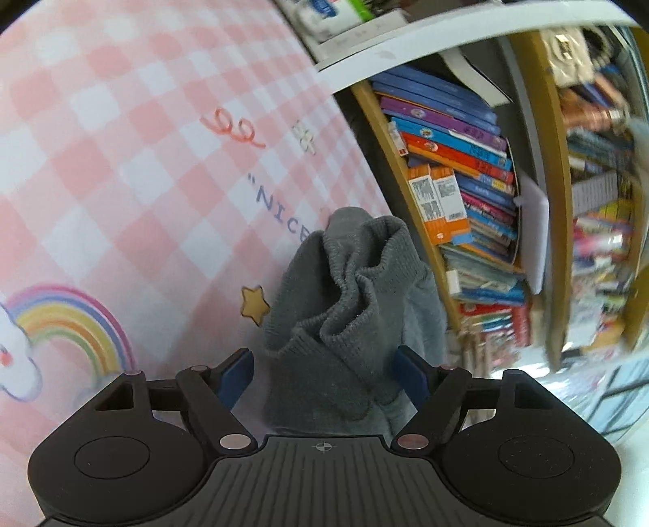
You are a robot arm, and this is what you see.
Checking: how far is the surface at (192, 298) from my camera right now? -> Approximately 144 millimeters.
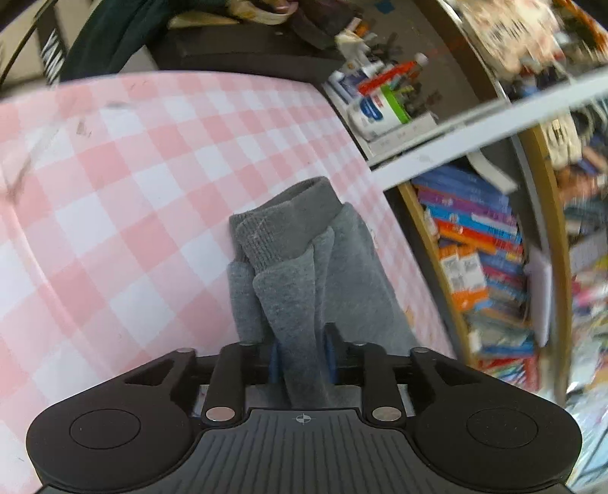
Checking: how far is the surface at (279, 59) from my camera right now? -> Approximately 271 millimeters.
